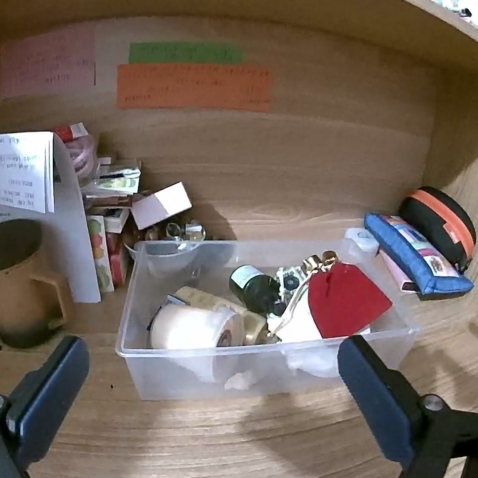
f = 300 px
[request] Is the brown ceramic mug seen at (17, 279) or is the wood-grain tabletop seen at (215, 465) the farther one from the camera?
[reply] brown ceramic mug
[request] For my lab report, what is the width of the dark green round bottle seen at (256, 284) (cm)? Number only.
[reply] 3.9
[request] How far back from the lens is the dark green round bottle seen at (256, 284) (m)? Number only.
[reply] 0.299
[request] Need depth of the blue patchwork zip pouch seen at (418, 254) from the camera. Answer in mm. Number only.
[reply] 358
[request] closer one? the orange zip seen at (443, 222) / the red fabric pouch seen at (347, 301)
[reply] red fabric pouch
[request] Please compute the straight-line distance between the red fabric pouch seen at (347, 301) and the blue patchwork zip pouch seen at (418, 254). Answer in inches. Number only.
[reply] 8.1
